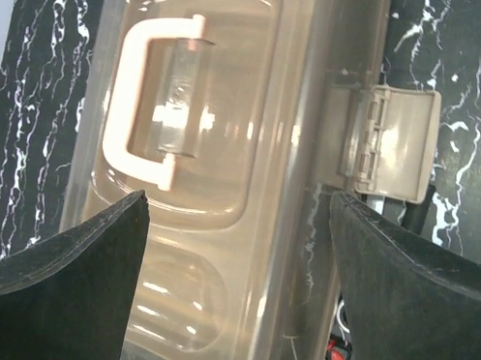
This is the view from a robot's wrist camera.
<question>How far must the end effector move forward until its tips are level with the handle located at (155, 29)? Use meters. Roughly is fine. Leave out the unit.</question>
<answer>0.18</answer>
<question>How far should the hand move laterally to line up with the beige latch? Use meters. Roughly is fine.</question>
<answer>0.13 to the right</answer>
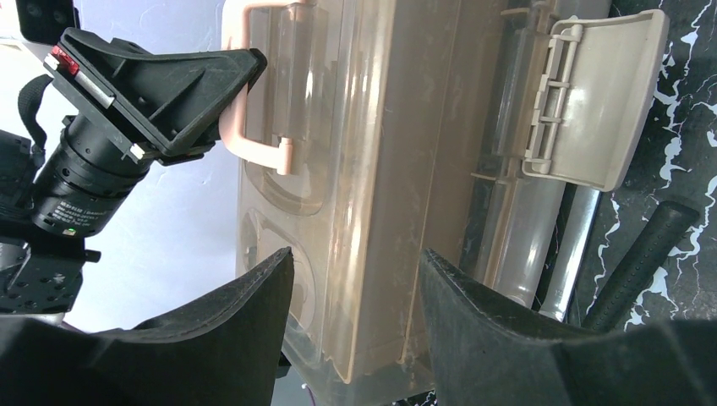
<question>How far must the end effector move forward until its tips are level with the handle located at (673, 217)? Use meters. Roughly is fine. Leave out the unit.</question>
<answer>0.06</answer>
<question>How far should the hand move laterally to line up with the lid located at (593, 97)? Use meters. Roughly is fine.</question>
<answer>0.13 to the right</answer>
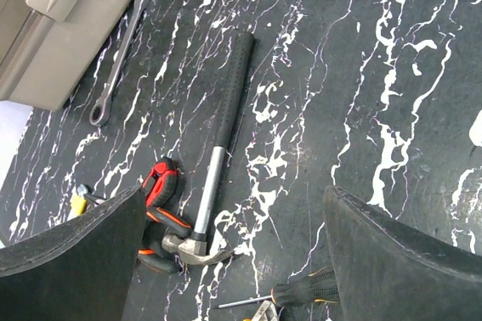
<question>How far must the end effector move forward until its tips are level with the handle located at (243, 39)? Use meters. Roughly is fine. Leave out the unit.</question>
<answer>0.26</answer>
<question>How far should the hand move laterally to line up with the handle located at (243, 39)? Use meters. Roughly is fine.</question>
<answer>0.01 to the right</answer>
